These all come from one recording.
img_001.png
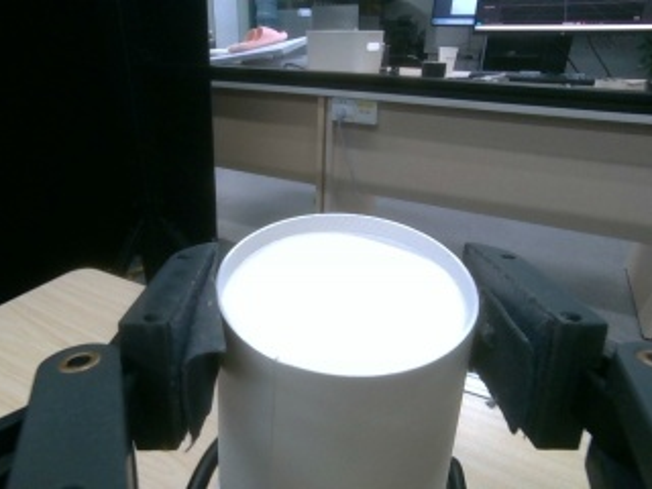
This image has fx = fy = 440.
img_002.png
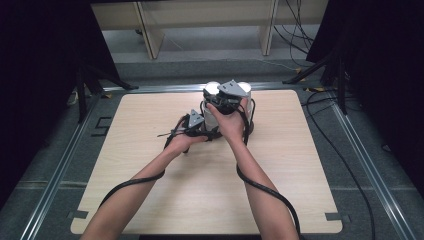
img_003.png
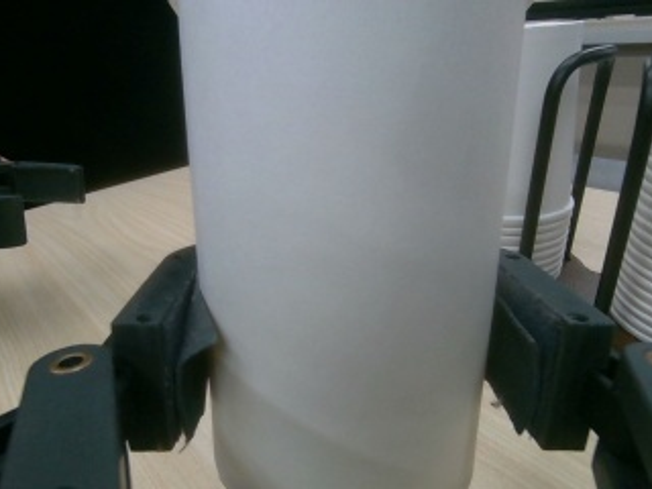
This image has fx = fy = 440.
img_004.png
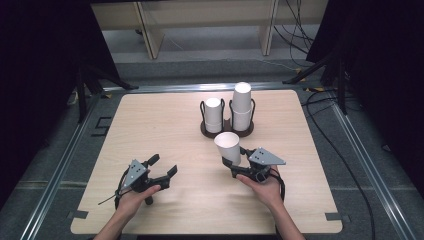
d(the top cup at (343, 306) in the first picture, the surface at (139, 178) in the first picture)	1.29m
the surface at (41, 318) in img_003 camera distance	0.28m
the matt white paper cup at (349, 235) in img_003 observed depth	0.06m
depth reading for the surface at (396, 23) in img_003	0.05m
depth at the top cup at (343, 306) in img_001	0.09m
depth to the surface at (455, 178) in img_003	0.06m
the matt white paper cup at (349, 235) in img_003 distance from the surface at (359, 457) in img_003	0.04m
